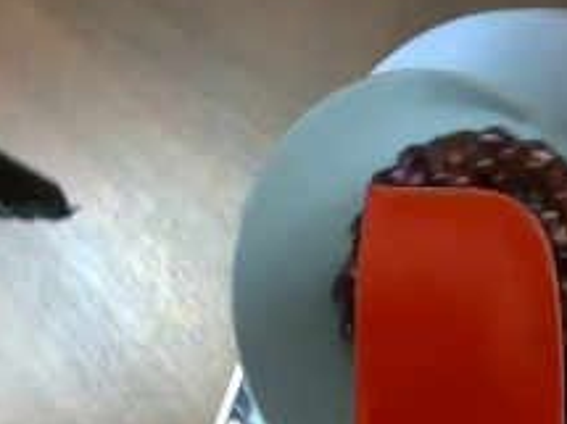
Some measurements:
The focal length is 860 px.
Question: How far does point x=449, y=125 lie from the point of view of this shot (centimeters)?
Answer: 24.5 cm

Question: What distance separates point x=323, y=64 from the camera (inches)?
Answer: 13.4 in

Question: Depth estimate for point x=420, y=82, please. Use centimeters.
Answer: 22.3 cm

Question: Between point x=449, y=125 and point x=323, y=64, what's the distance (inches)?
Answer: 4.2 in

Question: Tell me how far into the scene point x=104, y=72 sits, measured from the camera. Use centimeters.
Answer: 43.1 cm

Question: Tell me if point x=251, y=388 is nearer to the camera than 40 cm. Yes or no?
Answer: yes

